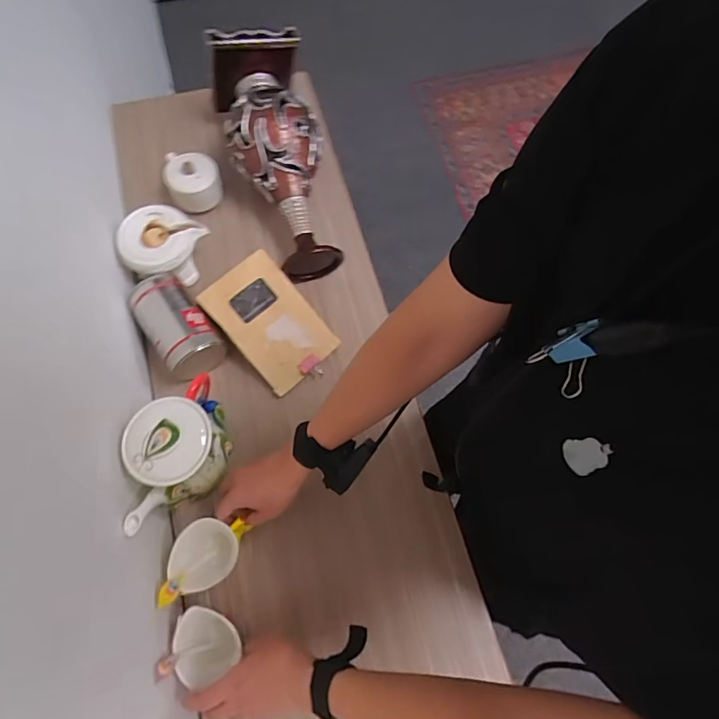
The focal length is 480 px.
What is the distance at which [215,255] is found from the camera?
2.824 feet

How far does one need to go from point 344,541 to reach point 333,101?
1.535m

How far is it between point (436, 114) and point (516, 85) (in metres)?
0.311

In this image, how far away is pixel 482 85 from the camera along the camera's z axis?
178.2cm

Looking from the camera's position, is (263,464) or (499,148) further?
(499,148)

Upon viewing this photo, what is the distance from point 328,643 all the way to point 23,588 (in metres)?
0.457

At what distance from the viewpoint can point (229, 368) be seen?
0.749m

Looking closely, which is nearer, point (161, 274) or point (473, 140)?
point (161, 274)

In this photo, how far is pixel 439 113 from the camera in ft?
5.827

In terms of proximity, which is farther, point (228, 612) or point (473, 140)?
point (473, 140)

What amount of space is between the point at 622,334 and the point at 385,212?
149.6 cm

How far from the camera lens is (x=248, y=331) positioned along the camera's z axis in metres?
0.730

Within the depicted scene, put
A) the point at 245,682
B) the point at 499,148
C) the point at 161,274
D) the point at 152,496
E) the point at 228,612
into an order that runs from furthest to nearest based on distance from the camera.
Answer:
the point at 499,148 → the point at 161,274 → the point at 228,612 → the point at 152,496 → the point at 245,682

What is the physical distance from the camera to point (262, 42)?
78.0 cm

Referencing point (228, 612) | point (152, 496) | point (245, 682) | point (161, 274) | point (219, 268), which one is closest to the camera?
point (245, 682)

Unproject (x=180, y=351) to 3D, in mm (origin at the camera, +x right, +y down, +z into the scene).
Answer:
(-255, -11, 680)

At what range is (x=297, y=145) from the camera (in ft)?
2.470

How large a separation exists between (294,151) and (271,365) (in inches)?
13.36

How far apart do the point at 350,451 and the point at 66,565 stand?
510 millimetres

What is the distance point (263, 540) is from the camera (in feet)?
2.191

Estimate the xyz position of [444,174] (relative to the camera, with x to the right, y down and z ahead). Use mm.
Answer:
(302, -654, 1688)

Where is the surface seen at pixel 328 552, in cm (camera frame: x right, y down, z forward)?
(-4.4, 27.2, 67.1)

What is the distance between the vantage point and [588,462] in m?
0.287
